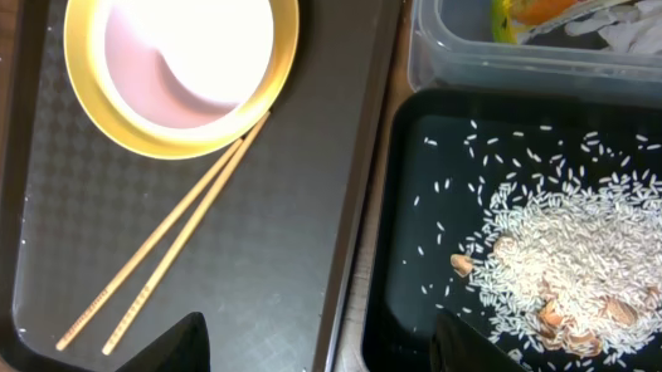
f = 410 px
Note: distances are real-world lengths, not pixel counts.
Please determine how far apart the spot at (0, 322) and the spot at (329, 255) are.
~303mm
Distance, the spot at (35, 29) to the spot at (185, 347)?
~372mm
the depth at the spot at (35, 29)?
~330mm
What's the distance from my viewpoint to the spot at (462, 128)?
~281mm
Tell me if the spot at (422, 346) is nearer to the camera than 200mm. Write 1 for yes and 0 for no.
0
